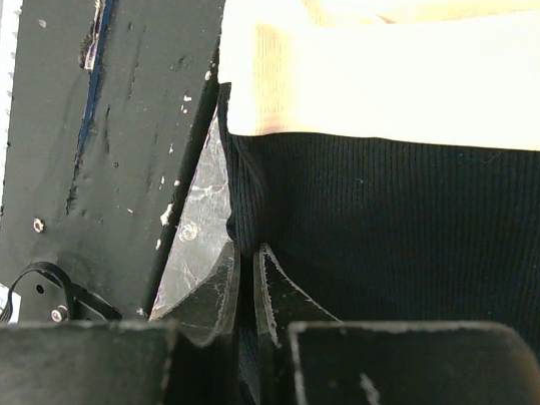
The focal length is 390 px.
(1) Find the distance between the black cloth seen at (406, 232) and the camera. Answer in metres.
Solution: Depth: 0.136 metres.
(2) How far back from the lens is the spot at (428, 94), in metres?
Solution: Around 0.120 metres.
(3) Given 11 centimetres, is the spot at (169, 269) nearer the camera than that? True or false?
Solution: False
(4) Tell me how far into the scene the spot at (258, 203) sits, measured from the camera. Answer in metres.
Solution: The depth is 0.134 metres.
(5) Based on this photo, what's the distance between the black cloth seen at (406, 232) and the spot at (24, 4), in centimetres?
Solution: Approximately 21.3 centimetres.
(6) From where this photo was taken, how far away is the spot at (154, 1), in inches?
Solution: I'd estimate 6.7 inches.
